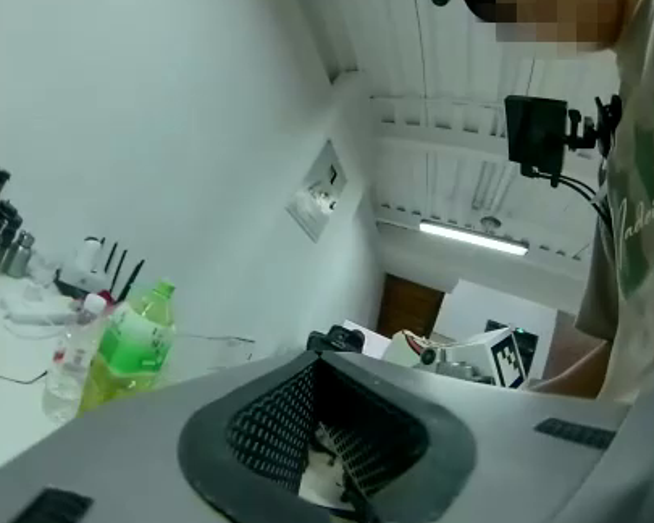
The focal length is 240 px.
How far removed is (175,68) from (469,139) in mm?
2070

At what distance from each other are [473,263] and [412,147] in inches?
92.43

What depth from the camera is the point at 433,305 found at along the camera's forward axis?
481.8 cm

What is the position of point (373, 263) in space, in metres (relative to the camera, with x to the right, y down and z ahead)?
(0.775, 0.045, 4.035)

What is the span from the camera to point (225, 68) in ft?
2.914

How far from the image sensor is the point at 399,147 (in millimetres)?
2236

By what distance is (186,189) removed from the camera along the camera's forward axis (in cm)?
95.4

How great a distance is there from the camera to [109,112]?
1.917ft

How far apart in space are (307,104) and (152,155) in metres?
1.083

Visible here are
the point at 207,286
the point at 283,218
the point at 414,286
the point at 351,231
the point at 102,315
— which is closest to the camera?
the point at 102,315

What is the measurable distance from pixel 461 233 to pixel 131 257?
2.790m

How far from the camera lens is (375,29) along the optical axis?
4.004 feet

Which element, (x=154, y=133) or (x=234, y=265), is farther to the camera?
(x=234, y=265)

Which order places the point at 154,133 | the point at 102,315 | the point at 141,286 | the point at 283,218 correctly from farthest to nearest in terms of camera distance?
the point at 283,218
the point at 141,286
the point at 154,133
the point at 102,315

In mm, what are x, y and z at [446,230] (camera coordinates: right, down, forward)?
(1308, -326, 2528)

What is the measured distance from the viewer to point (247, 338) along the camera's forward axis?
143.5 cm

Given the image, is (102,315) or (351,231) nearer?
(102,315)

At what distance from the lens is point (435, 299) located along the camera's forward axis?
4795 mm

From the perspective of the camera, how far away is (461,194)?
247.8 cm

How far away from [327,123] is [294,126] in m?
0.226

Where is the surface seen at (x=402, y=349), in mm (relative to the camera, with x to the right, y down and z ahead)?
(352, 413, 1103)

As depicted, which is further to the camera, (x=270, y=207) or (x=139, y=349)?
(x=270, y=207)

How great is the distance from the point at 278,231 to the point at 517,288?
389.0 centimetres
